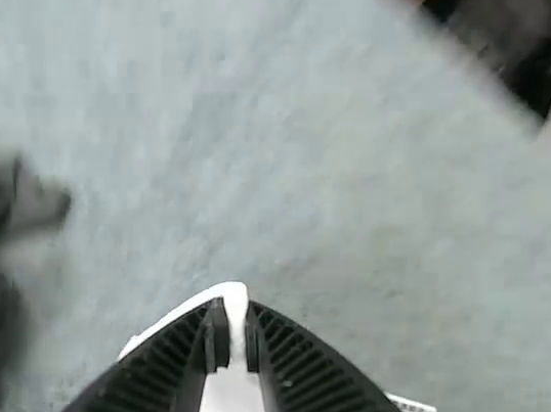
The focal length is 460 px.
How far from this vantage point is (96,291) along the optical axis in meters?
0.227

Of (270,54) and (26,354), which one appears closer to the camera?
(26,354)

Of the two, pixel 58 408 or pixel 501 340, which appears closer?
pixel 58 408

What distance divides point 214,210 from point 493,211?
0.564ft

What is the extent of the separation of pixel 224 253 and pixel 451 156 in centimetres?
14.8

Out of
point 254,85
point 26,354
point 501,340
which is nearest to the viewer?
point 26,354

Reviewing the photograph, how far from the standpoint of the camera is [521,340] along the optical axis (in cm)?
29.3

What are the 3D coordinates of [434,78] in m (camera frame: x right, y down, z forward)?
(0.095, -0.076, 0.281)

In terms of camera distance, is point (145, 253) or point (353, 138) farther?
point (353, 138)

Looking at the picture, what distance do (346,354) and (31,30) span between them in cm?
23.2

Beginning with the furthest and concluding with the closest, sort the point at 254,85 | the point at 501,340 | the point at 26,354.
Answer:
the point at 501,340 → the point at 254,85 → the point at 26,354

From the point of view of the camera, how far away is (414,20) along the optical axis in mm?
278

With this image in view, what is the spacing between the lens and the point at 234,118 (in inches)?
9.72

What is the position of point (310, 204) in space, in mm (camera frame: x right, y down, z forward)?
(20, -1, 258)

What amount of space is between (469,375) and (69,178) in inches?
9.85

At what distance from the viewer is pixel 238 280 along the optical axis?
0.804 feet

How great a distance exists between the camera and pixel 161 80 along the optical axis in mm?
237

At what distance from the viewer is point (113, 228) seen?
23.0 centimetres

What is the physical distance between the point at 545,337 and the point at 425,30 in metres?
0.205

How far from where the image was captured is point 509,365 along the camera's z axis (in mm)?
290

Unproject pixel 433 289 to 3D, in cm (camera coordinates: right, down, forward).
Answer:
(9.3, 4.9, 27.7)

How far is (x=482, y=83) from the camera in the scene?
0.951 ft

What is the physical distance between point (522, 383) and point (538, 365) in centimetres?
1.6
